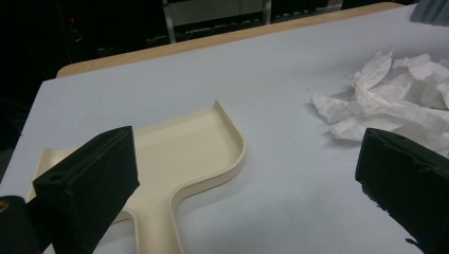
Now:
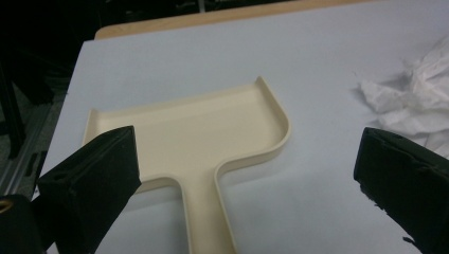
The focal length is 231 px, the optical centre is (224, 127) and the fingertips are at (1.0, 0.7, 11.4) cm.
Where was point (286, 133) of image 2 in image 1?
[241, 152]
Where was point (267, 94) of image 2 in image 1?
[224, 117]
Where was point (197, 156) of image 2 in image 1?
[153, 185]
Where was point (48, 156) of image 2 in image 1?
out of view
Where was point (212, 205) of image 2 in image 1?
[166, 236]
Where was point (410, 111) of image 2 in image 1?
[357, 119]
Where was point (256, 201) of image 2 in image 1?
[215, 226]
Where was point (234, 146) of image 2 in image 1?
[192, 171]
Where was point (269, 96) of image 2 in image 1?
[226, 118]
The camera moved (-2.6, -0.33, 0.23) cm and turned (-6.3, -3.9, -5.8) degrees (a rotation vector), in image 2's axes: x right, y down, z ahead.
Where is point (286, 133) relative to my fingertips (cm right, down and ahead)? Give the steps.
Match in image 1: (241, 152)
Lens distortion: small
With the camera's turn undone = (241, 152) rotated by (6.3, 3.9, 5.8) degrees = (255, 129)
Parallax in x = 255 - 286 = -31 px
Pixels from centre = 255 - 224 = 31 px
Depth = (focal length × move right - pixels from centre × move ahead) / parallax = (231 × (-2.6) - 31 × 0.23) / (-31) = (-600.6 - 7.13) / (-31) = -607.73 / (-31) = 19.6 cm
Right of the camera = (x - centre x) × depth / focal length = (286 - 224) × 19.6 / 231 = 5.3 cm
Down from the camera = (y - centre y) × depth / focal length = (133 - 127) × 19.6 / 231 = 0.5 cm
From the fingertips = (right, down, depth) - fingertips = (5.3, 0.5, 19.6) - (1.0, 0.7, 11.4) = (4.3, -0.2, 8.2) cm
Between the fingers? no
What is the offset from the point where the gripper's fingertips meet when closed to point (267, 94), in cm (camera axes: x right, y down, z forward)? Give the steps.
Match in image 1: (224, 117)
Lens distortion: small
With the camera's turn undone = (224, 117) rotated by (6.3, 3.9, 5.8) degrees = (242, 92)
Parallax in x = 242 - 267 = -25 px
Pixels from centre = 242 - 224 = 18 px
Depth = (focal length × move right - pixels from centre × move ahead) / parallax = (231 × (-2.6) - 18 × 0.23) / (-25) = (-600.6 - 4.14) / (-25) = -604.74 / (-25) = 24.2 cm
Right of the camera = (x - centre x) × depth / focal length = (267 - 224) × 24.2 / 231 = 4.5 cm
Down from the camera = (y - centre y) × depth / focal length = (94 - 127) × 24.2 / 231 = -3.5 cm
From the fingertips = (right, down, depth) - fingertips = (4.5, -3.5, 24.2) - (1.0, 0.7, 11.4) = (3.5, -4.2, 12.8) cm
Between the fingers? no
